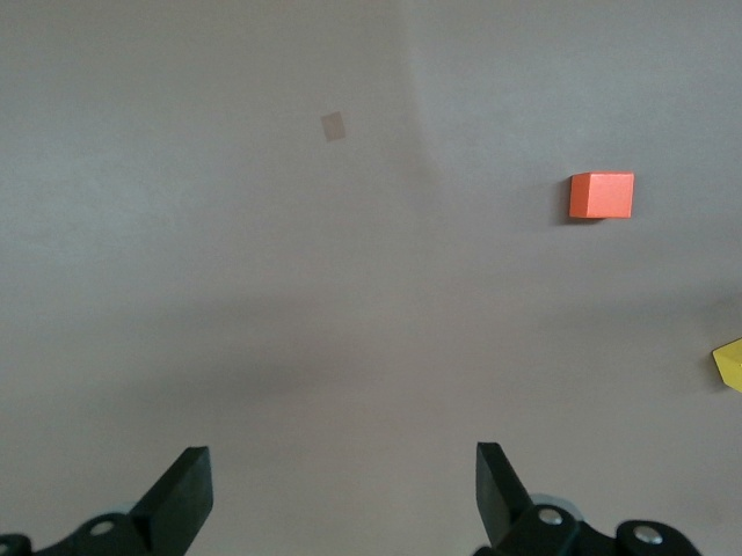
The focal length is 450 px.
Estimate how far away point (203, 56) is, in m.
0.511
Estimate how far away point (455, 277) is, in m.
0.550
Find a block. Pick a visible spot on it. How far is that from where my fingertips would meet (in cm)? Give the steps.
Where the fingertips would meet: at (346, 452), depth ≈ 16.4 cm
Block: at (601, 194), depth ≈ 48.6 cm
Forward = object depth - fingertip depth = 48.6 - 16.4 = 32.2 cm
Right of the fingertips ≈ 25.7 cm
Down from the fingertips ≈ -15.9 cm
Straight-line distance = √(forward² + right² + down²) = √(32.2² + 25.7² + (-15.9)²) = 44.2 cm
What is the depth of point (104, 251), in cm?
55.1
